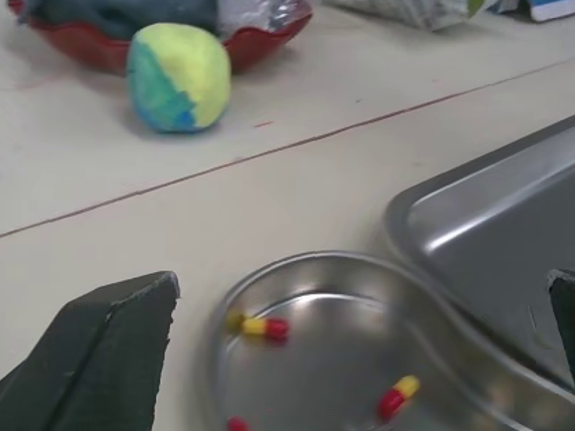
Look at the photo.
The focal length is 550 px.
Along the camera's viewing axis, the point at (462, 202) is 31 centimetres out.
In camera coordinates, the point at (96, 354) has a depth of 7 centimetres.
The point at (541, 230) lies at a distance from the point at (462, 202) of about 5 centimetres.
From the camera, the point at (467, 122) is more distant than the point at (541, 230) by 10 centimetres.
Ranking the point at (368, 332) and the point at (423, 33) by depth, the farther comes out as the point at (423, 33).
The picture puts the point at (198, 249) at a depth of 27 centimetres.
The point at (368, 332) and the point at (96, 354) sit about 18 centimetres from each other.
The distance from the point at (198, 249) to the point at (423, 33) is 42 centimetres.
